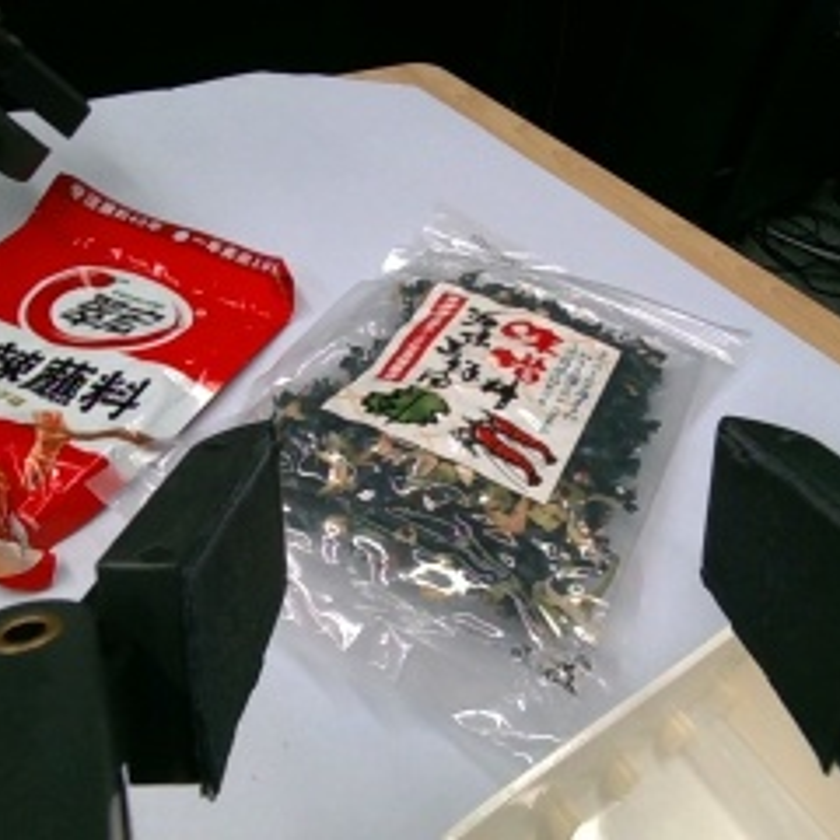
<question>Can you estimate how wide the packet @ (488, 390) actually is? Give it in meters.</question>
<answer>~0.165 m</answer>
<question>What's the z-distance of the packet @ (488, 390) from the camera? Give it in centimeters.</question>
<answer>~33.4 cm</answer>
